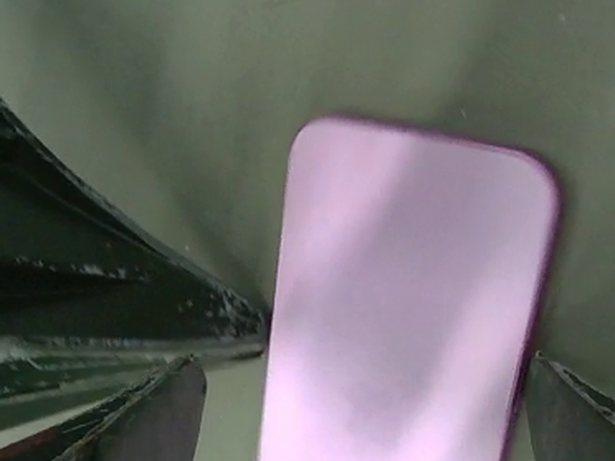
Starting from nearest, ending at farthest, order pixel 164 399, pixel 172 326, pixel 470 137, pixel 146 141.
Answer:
pixel 164 399 < pixel 470 137 < pixel 172 326 < pixel 146 141

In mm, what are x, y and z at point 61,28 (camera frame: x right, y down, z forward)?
(-79, -65, 225)

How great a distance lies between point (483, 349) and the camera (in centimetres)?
14.8

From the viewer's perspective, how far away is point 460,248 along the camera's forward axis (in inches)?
5.77

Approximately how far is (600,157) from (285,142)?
82mm

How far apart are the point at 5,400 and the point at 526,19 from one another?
0.140m

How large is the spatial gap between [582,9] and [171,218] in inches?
5.16

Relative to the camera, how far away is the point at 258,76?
179 millimetres

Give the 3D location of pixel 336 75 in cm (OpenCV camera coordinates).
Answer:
(0.8, -3.8, 16.5)

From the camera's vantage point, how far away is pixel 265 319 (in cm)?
18.8

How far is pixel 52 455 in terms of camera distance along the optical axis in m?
0.092

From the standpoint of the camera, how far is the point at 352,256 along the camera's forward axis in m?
0.165

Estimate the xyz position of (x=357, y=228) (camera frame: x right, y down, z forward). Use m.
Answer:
(0.013, 0.000, 0.163)

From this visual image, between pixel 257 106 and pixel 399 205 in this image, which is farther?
pixel 257 106

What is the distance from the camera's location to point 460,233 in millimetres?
146

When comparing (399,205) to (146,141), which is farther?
(146,141)

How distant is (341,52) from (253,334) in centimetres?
7.8

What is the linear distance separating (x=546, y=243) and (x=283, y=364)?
83 mm

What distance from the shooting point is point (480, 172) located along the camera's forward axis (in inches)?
5.57

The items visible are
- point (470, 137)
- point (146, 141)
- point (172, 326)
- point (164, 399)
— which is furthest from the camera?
point (146, 141)

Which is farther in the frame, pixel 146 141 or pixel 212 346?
pixel 146 141

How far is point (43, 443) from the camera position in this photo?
0.098 metres

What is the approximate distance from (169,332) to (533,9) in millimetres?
113
